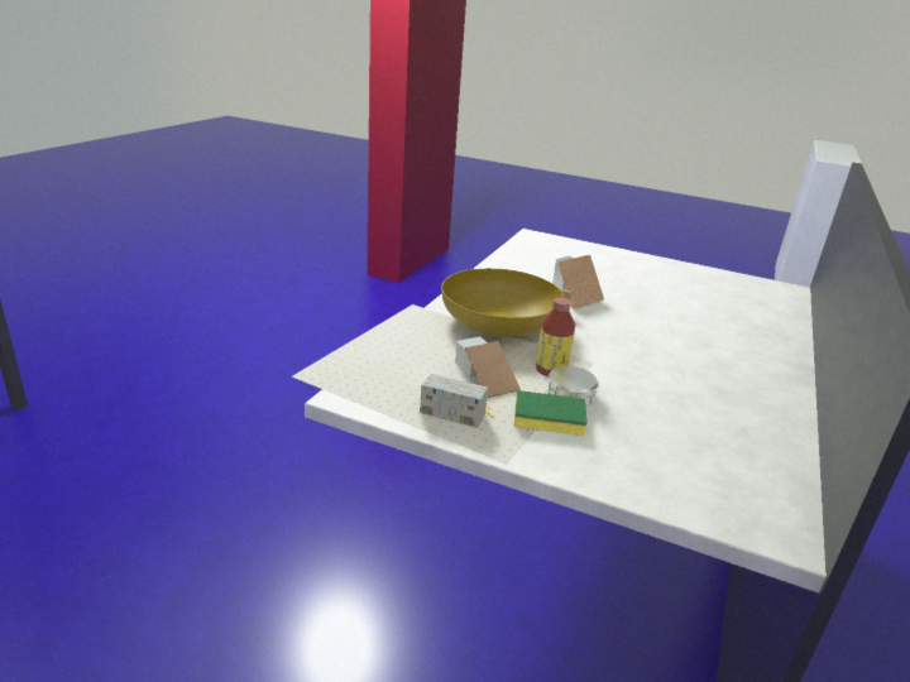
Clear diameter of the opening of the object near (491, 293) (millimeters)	242
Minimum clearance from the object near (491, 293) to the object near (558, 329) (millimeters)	45
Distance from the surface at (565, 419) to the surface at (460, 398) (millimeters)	166
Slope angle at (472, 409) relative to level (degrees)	89
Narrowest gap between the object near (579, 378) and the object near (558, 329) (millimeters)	15
